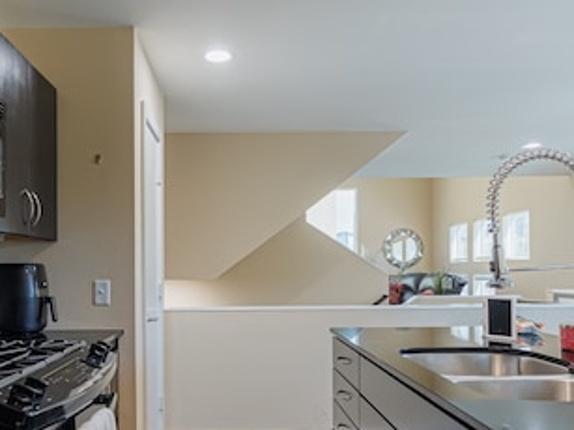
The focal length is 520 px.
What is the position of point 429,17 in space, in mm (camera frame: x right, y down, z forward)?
(640, -896, 2618)

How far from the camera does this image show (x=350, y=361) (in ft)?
6.83

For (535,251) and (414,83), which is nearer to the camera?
(414,83)

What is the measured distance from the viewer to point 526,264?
7775 millimetres

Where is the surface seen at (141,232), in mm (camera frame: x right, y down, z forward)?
(-745, 96, 2546)

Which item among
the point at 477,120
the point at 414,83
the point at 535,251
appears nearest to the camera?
the point at 414,83

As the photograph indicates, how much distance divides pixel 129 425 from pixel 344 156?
293cm

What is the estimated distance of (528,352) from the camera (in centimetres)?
182

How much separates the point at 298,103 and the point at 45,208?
2.02 m

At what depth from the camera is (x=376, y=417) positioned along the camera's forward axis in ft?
5.51

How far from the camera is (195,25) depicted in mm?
2566

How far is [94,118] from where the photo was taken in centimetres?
247

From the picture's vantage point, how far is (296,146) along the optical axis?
4.48 meters

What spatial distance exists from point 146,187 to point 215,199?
62.8 inches

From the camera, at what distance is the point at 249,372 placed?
11.2 feet

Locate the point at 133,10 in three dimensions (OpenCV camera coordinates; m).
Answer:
(-0.71, -0.91, 2.41)

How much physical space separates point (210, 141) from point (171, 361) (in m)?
1.93

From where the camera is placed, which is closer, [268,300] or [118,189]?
[118,189]

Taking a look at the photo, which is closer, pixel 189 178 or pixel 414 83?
pixel 414 83

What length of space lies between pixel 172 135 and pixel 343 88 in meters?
1.59

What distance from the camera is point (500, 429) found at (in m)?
0.94

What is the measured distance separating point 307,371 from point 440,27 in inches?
85.4

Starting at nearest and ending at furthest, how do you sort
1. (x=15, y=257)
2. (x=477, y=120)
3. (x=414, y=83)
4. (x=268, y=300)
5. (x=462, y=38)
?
(x=15, y=257), (x=462, y=38), (x=414, y=83), (x=477, y=120), (x=268, y=300)
